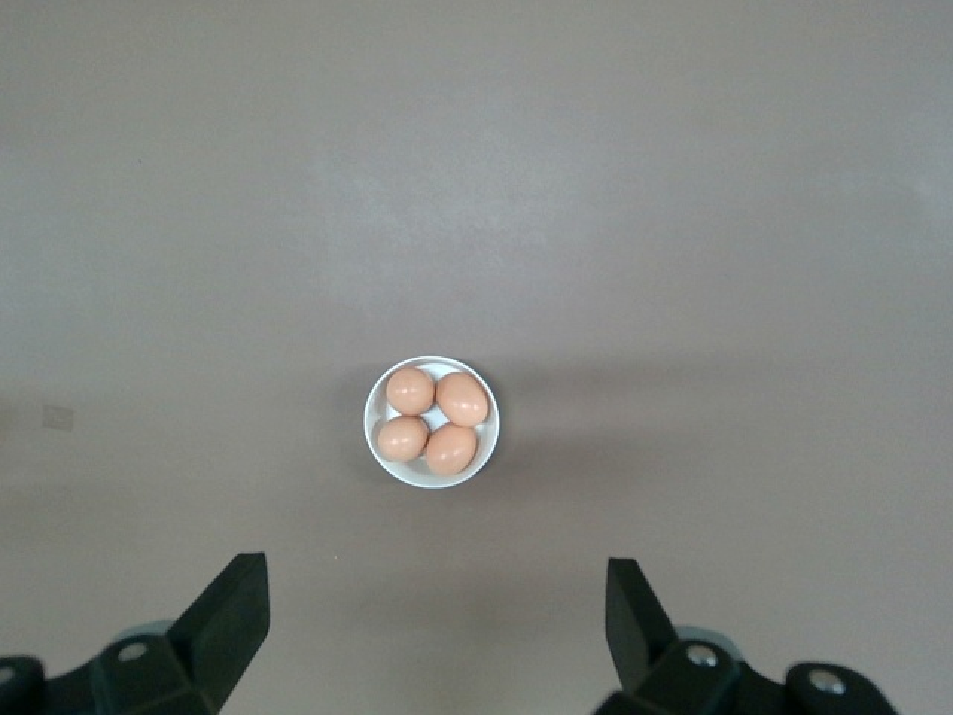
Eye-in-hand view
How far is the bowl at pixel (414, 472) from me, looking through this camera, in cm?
52.2 centimetres
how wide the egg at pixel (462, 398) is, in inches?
1.6 inches
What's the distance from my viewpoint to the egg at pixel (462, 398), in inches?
19.8 inches
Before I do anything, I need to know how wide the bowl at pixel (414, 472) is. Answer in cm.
12.1 centimetres
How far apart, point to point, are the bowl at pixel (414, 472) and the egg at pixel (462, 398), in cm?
8.3 centimetres
